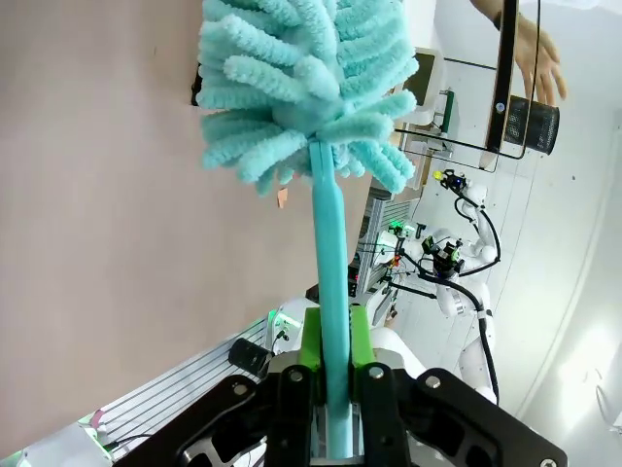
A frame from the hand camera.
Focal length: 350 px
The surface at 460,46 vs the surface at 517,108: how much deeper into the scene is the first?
2346 millimeters
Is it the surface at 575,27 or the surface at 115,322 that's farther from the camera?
The surface at 575,27
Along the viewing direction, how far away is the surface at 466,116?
3221 millimeters
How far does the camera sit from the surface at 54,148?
250 millimeters
